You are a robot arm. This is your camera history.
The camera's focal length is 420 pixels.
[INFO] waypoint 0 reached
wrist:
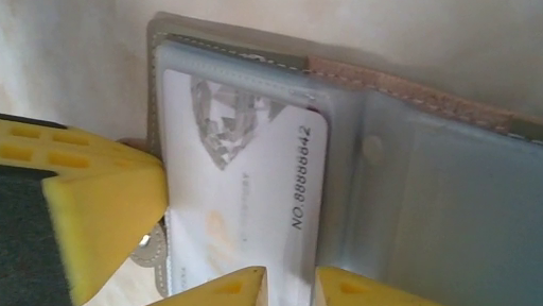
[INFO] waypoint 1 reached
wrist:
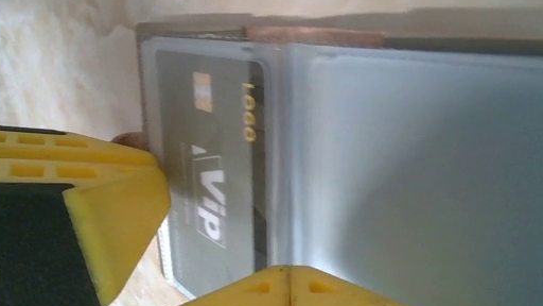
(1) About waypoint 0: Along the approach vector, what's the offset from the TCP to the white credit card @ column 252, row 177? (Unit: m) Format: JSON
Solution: {"value_m": 0.019}
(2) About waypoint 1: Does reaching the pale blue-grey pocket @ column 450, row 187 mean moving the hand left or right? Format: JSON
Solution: {"value": "right"}
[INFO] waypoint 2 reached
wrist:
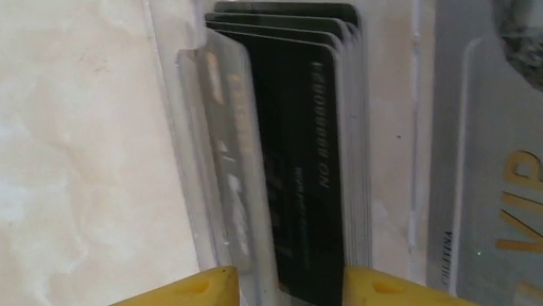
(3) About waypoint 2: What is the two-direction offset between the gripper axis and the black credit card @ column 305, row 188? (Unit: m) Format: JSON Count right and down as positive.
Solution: {"right_m": 0.003, "down_m": -0.022}
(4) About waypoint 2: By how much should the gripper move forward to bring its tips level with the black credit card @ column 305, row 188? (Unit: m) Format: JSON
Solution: {"value_m": 0.006}
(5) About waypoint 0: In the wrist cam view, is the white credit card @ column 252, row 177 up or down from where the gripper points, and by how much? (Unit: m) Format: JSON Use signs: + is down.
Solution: {"down_m": -0.017}
